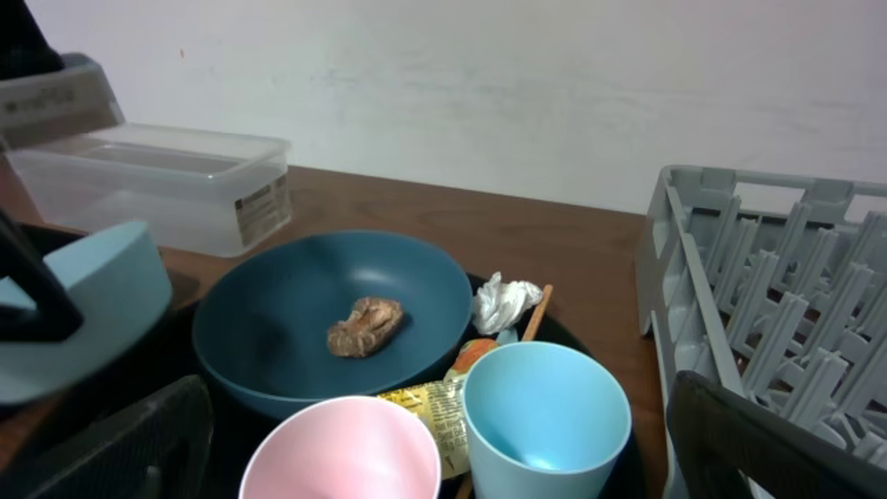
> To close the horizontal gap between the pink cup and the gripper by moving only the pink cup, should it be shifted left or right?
right
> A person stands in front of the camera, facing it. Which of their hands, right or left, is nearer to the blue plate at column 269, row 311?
right
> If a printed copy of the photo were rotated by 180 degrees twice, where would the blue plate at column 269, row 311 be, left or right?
left
